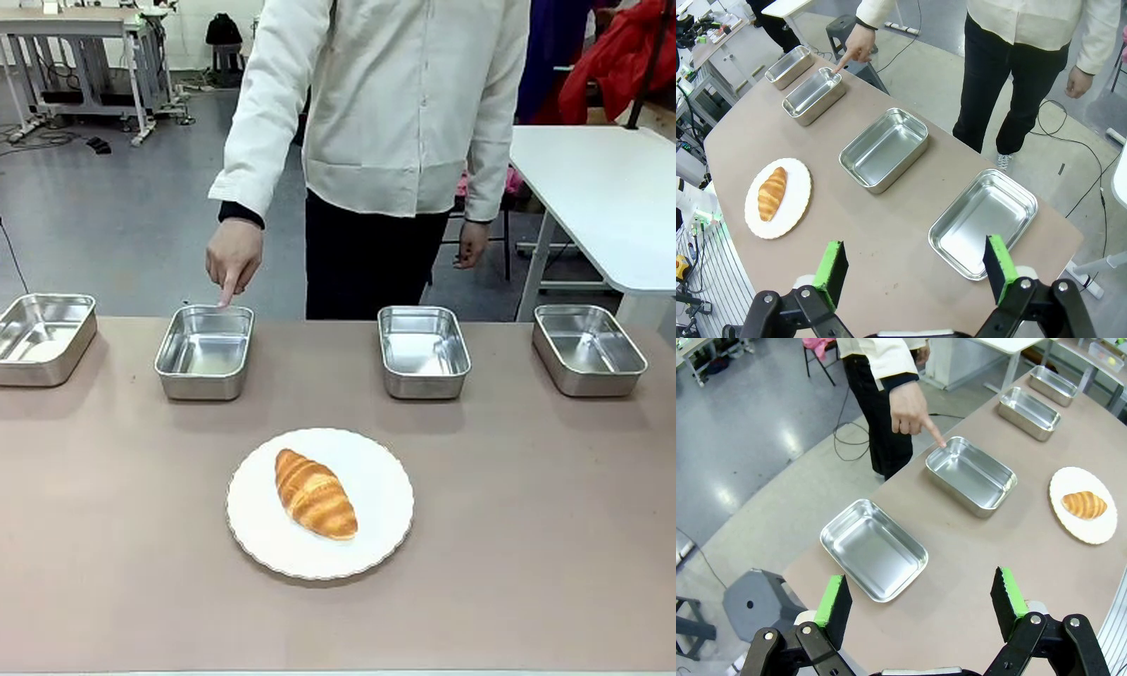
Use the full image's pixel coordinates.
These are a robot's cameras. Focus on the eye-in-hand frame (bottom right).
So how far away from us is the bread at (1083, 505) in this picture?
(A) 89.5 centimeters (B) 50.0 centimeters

B

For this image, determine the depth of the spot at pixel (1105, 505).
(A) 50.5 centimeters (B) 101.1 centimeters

A

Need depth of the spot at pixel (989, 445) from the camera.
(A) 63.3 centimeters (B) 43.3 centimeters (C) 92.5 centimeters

A

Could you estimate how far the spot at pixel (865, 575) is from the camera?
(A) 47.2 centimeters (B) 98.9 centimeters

A

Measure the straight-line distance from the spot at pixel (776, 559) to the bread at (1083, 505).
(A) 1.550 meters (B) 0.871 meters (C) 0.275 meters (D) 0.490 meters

A

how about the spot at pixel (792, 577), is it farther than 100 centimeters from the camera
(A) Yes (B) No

B

